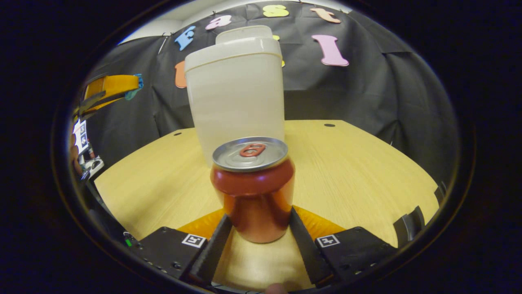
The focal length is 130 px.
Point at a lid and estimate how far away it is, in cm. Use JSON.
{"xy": [253, 153], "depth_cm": 8.9}
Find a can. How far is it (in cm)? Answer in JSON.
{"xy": [253, 172], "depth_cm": 7.7}
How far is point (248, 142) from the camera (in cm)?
11.0
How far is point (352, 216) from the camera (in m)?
0.119
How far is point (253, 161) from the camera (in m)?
0.081
